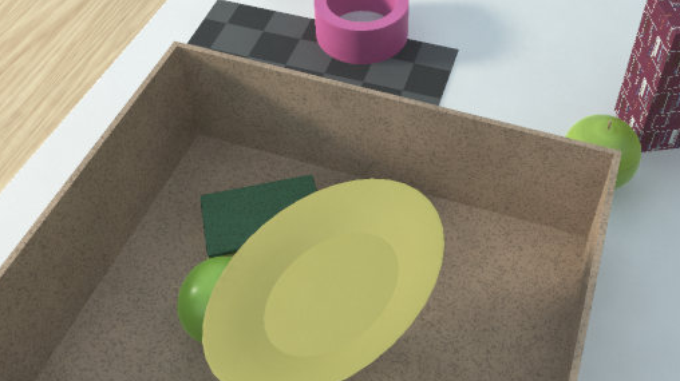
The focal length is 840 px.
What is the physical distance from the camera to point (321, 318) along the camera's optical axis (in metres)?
0.60

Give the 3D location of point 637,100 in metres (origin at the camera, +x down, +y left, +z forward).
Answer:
(-0.086, -0.289, 0.786)

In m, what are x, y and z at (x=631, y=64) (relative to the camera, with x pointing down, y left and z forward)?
(-0.122, -0.284, 0.790)

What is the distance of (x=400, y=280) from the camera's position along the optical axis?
584mm

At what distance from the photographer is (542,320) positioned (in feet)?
2.30

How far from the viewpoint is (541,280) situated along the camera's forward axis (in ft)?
2.38

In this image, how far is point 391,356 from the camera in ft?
2.26

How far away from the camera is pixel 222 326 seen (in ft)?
2.05

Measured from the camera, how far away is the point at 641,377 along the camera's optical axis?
668 millimetres

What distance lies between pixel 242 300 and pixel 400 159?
0.21m

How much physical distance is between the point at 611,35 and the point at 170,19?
500mm

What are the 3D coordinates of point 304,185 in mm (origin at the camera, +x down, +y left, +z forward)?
(-5, 31, 768)

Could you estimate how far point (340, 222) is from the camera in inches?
25.78

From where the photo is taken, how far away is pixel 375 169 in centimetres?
78.6
